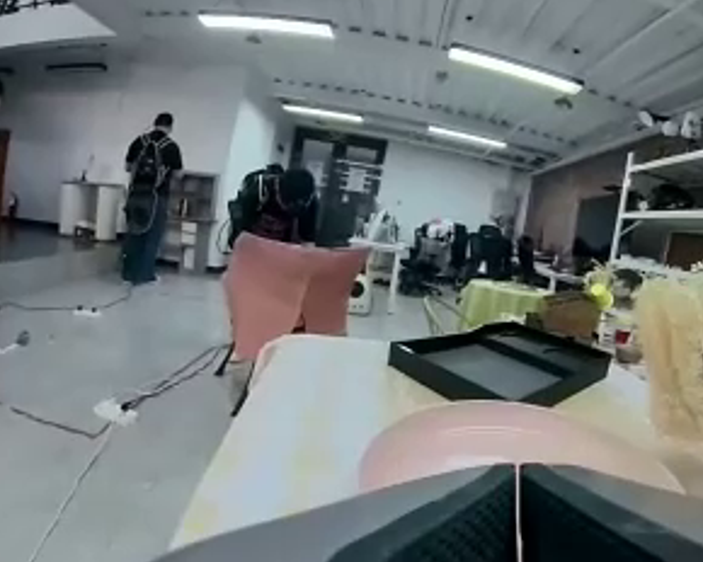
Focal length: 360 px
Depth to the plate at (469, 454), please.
about 11.9 in
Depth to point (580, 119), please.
about 153.0 in
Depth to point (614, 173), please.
about 136.0 in
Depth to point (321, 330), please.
about 75.0 in
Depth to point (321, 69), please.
about 184.8 in
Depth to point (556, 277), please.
about 146.4 in
